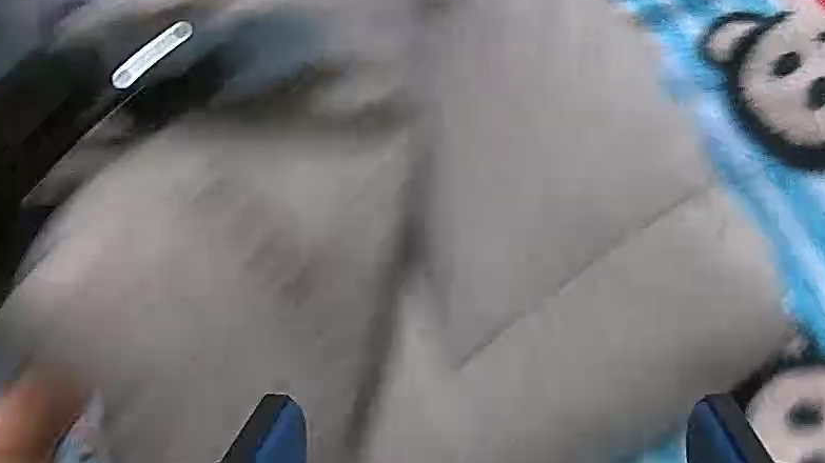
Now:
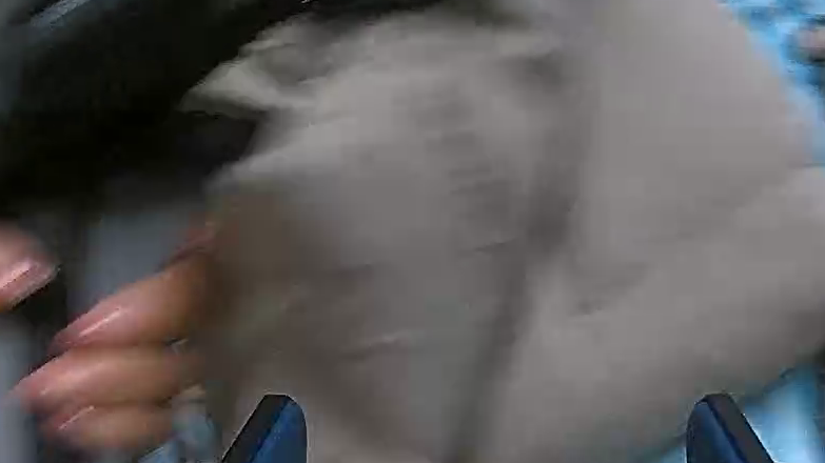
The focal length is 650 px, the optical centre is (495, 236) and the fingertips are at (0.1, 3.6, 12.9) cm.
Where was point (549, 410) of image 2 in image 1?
out of view
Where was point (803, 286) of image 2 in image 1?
[700, 331]
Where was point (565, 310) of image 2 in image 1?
[440, 364]
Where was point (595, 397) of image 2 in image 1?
[478, 446]
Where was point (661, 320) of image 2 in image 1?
[541, 363]
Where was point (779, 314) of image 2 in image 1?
[673, 354]
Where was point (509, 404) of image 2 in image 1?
out of view
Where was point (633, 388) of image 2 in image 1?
[517, 437]
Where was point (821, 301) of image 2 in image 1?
[720, 348]
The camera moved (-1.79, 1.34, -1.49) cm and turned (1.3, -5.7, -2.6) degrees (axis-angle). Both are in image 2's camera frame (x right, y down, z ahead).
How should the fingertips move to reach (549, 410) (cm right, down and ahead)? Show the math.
Match in image 1: out of view, so can't triangulate
Estimated depth ≈ 17.4 cm
Right of the camera ≈ 1.5 cm
Down from the camera ≈ 4.8 cm
Offset = (right, down, depth) − fingertips = (1.5, 4.8, 17.4) − (0.1, 3.6, 12.9) = (1.4, 1.2, 4.5) cm
Is that point where the fingertips would close? no
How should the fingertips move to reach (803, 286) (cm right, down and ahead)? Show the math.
Match in image 1: (700, 331)
Lens distortion: large, but it mostly cancels out here
Without the rotation = (700, 331) rotated by (-1.3, 5.7, 2.6) degrees = (769, 361)
Disparity in y = 361 − 286 = 75 px
Pixels from centre = 361 − 236 = 125 px
Depth = (focal length × move down − pixels from centre × move ahead) / disparity = (650 × 1.34 − 125 × (-1.49)) / 75 = (871 − (-186.25)) / 75 = 1057.25 / 75 = 14.1 cm
Right of the camera ≈ 7.3 cm
Down from the camera ≈ 1.2 cm
Offset = (right, down, depth) − fingertips = (7.3, 1.2, 14.1) − (0.1, 3.6, 12.9) = (7.2, -2.4, 1.2) cm
Is that point where the fingertips would close? no
